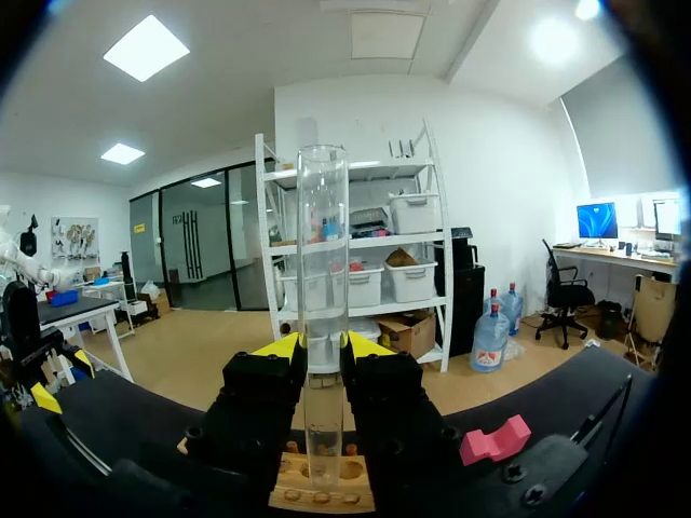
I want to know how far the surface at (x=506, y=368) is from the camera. roughly 1.10 m
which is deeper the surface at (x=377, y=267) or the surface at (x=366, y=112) the surface at (x=366, y=112)
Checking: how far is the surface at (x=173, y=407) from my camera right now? roughly 0.26 m
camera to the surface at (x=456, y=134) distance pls roughly 1.62 m
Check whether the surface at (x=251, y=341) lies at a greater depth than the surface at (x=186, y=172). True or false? false
